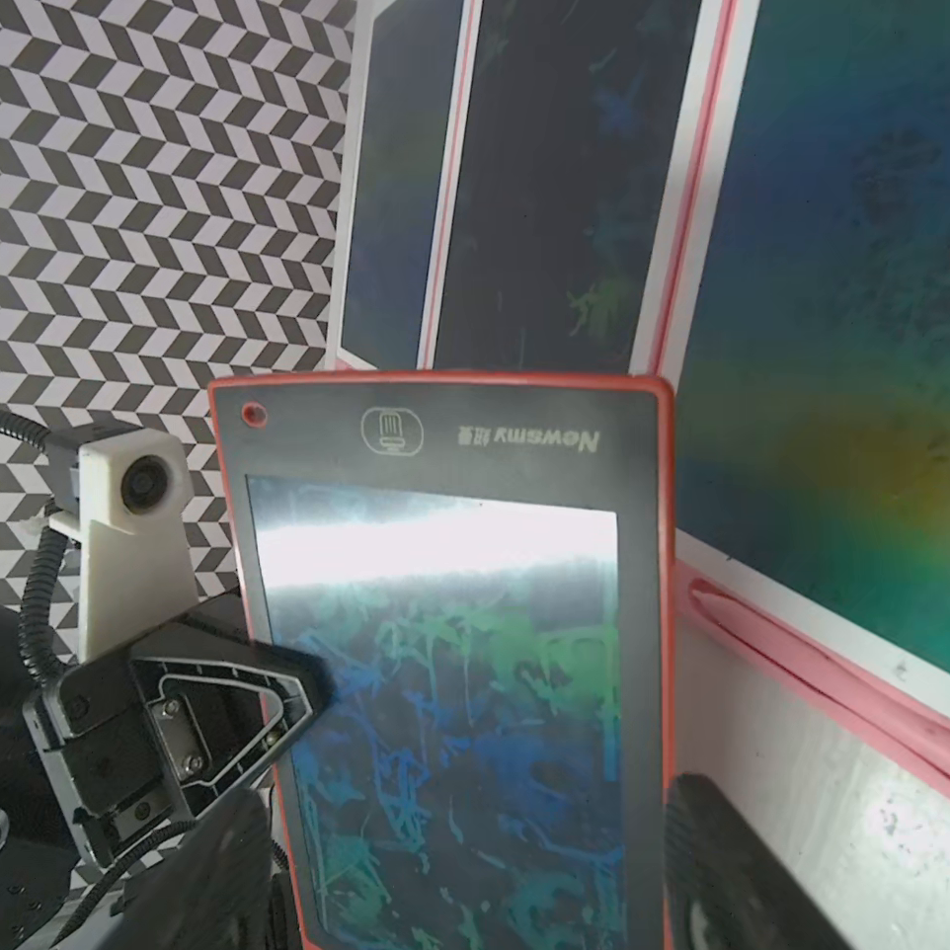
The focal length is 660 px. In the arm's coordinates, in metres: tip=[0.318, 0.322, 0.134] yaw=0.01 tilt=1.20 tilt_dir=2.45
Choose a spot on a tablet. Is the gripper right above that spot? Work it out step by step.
Tablet: at (451, 513)
Going straight down, the gripper lands at: (401, 809)
Error right in the image ≈ -0.064 m (as if seen from straight overhead; perspective puts the point's pixel right of the landing spot)
Error up in the image ≈ 0.045 m
Image right, in the arm's axes = (cos(yaw), sin(yaw)) = (cos(0.01), sin(0.01)) = (1.000, 0.010)
Image up, in the arm's axes = (-sin(yaw), cos(yaw)) = (-0.010, 1.000)
Move = error right × image right + error up × image up = -0.064 × (1.000, 0.010) + 0.045 × (-0.010, 1.000) = (-0.064, 0.044) m
Goal = tip + move = (0.318, 0.322) + (-0.064, 0.044) = (0.254, 0.366) m
Distance to move = √((-0.064)² + 0.044²) = 0.078 m
Lined up (within 0.02 m)? 0.078 ≥ 0.02, so no
